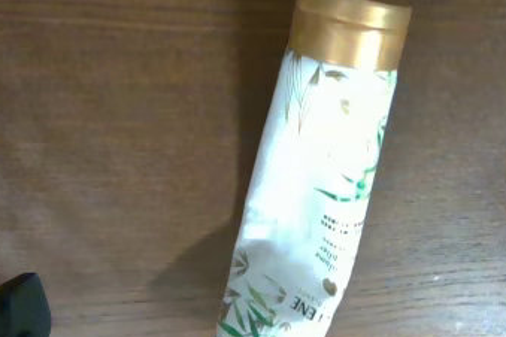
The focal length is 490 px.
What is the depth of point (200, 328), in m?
0.27
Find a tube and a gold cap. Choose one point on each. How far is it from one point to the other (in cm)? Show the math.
Tube: pixel (321, 145), depth ≈ 20.1 cm
Gold cap: pixel (347, 33), depth ≈ 18.3 cm
Offset in the image plane ≈ 4.4 cm
Depth offset = 20.1 − 18.3 = 1.8 cm
Distance = √(offset in the image plane² + depth offset²) = √(4.4² + 1.8²) = 4.8 cm
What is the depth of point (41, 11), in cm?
22.0
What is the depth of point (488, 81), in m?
0.24
